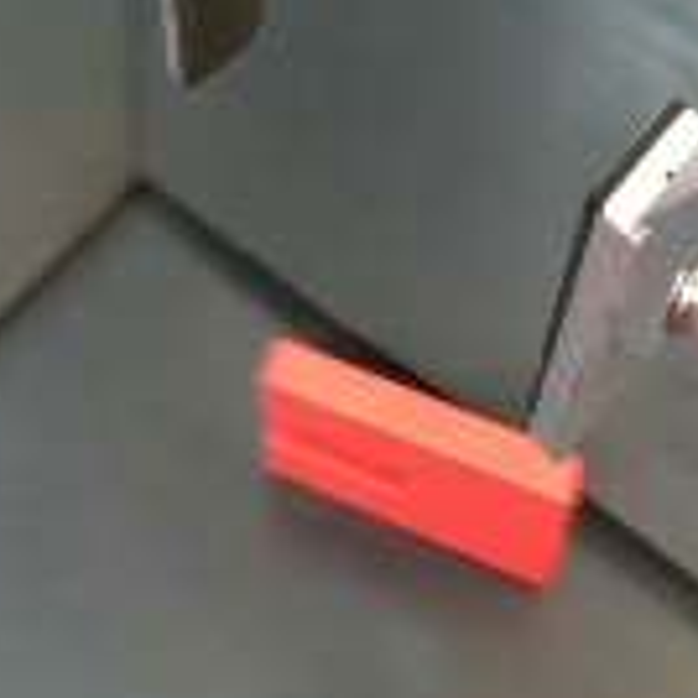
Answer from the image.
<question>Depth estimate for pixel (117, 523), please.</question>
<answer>It's about 11.0 in away.</answer>
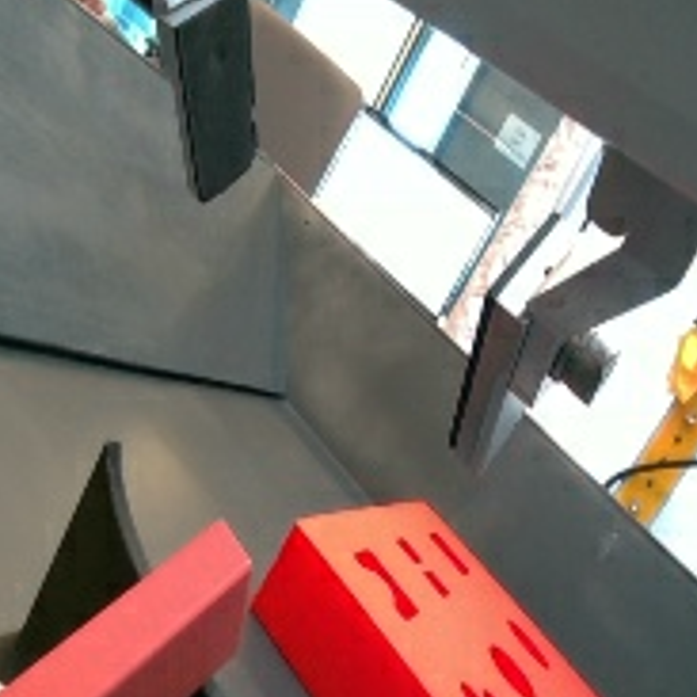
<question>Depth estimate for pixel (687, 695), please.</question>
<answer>It's about 19.4 in away.</answer>
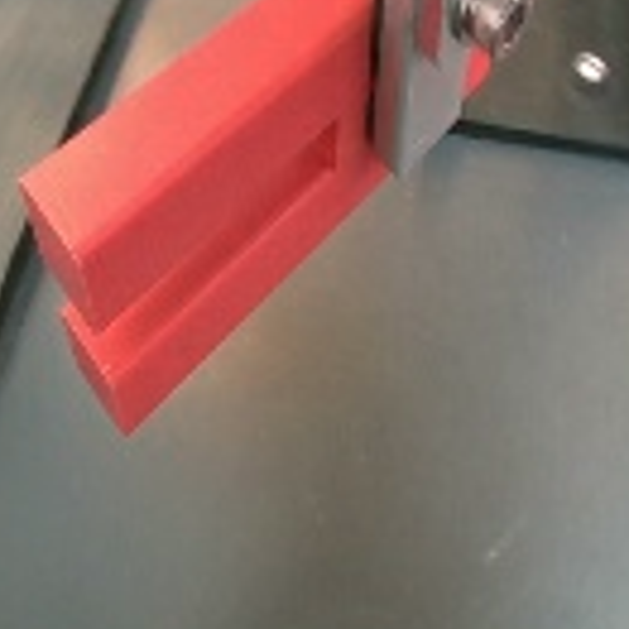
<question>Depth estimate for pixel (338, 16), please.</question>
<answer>It's about 4.9 in away.</answer>
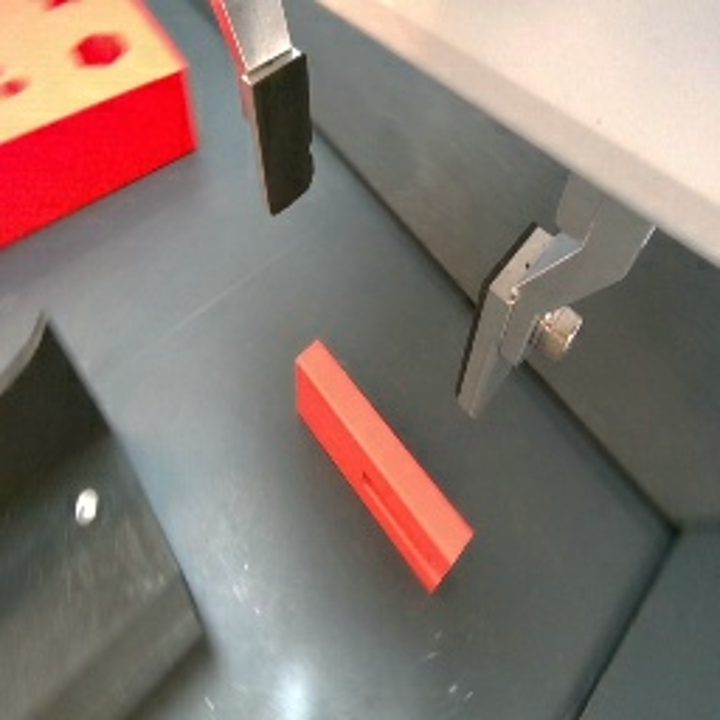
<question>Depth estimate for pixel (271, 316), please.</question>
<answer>It's about 10.8 in away.</answer>
